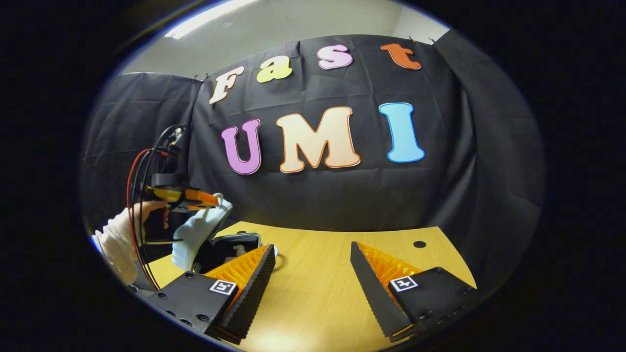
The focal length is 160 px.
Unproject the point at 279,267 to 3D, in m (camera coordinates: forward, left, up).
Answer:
(0.483, 0.123, -0.360)

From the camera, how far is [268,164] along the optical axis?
2.554 feet

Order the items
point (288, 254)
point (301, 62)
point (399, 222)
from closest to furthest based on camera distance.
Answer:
point (288, 254) → point (399, 222) → point (301, 62)

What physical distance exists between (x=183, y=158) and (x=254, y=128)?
0.701 m

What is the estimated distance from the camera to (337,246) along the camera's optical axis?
1.961 ft

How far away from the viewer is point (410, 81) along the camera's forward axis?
0.562 meters

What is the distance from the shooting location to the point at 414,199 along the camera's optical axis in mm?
611

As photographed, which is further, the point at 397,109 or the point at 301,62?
the point at 301,62

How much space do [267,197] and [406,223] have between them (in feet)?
2.352

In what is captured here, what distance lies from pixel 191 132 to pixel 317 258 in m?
1.378

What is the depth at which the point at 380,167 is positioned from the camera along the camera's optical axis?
0.638 metres

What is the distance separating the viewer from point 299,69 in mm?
741

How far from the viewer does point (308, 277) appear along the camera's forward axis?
1.380 feet

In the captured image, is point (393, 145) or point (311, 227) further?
point (311, 227)

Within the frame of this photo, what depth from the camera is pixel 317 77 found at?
2.334ft

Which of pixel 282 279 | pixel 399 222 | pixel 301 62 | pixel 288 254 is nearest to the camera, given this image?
pixel 282 279

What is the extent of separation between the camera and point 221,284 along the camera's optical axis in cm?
6.0

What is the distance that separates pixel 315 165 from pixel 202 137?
0.923 metres

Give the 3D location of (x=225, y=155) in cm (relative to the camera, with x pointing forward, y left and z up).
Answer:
(86.6, 54.9, 17.6)

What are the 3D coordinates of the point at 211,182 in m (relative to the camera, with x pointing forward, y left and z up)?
(0.921, 0.701, -0.013)

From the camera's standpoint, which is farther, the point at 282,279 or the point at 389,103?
the point at 389,103

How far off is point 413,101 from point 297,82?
0.641m

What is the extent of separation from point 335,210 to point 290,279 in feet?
1.331
